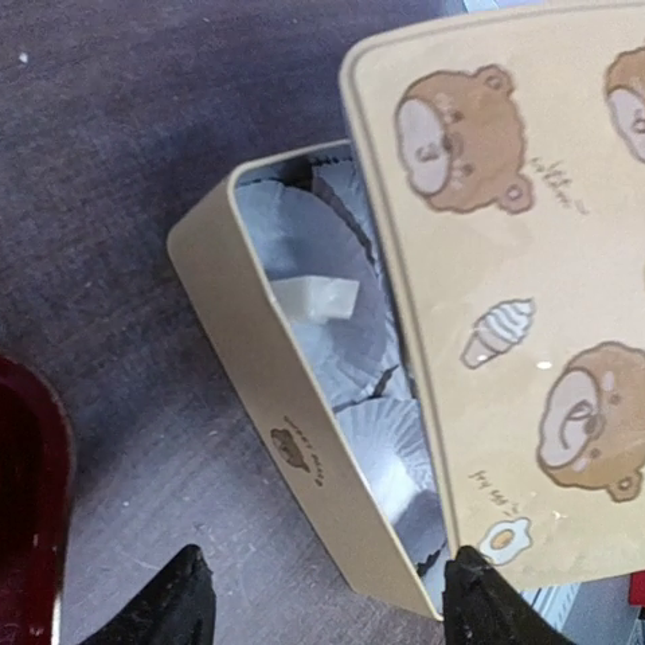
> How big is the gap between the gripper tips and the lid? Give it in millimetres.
113 millimeters
